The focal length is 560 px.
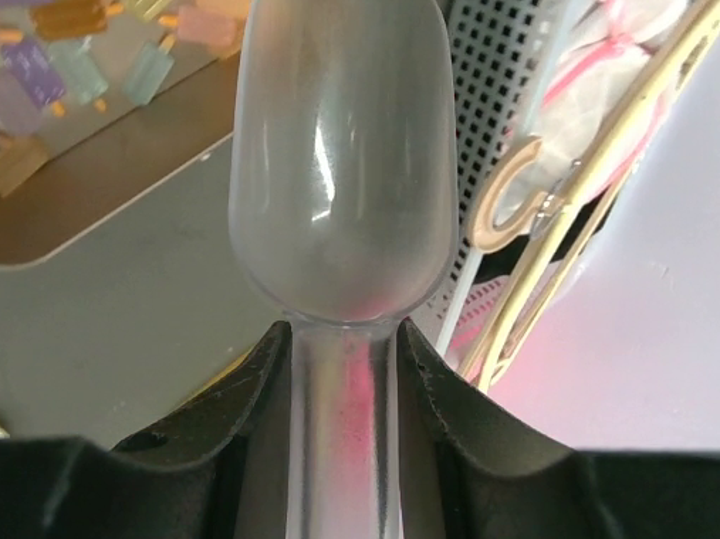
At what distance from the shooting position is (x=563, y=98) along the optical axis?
13.81 inches

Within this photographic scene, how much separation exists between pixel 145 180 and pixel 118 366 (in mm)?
169

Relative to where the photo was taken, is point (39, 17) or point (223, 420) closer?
point (223, 420)

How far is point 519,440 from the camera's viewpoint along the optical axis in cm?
7.5

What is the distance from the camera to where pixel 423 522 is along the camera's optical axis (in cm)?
8.2

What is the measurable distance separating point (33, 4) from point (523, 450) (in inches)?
9.19

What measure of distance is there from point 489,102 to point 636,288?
327 mm

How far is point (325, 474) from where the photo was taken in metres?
0.13

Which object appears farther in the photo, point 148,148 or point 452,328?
point 452,328

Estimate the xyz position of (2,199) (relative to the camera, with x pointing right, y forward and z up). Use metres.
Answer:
(-0.153, 0.236, 0.030)

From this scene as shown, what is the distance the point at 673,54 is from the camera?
1.213 feet

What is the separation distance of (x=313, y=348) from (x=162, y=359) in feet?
0.90

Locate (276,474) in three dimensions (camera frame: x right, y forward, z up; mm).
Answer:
(-15, 100, -37)

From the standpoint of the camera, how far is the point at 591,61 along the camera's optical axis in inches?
13.65

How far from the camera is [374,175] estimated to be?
141 millimetres

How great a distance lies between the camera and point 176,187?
304 millimetres

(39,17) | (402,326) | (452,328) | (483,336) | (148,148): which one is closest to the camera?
(402,326)

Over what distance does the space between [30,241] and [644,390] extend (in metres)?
0.59

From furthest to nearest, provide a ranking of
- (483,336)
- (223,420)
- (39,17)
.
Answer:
(483,336)
(39,17)
(223,420)

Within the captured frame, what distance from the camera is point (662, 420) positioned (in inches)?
23.08

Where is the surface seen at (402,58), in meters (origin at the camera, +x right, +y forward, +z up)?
(0.011, 0.144, 0.055)

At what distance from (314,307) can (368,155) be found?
41mm

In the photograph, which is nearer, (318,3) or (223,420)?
(223,420)
